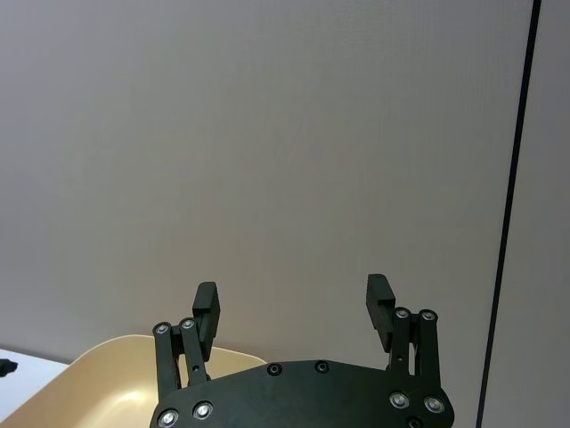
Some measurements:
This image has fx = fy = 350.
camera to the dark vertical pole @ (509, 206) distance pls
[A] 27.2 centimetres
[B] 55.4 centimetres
A

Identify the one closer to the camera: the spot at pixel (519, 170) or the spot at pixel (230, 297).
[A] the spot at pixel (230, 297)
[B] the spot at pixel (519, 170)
B

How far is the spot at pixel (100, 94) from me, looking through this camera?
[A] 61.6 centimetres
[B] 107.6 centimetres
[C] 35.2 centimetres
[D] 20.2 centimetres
C

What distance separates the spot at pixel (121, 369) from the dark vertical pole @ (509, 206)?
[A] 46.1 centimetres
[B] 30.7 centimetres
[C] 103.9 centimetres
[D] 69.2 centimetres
A

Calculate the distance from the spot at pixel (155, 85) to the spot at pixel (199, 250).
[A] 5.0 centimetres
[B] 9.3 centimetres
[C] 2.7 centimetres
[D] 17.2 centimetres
D

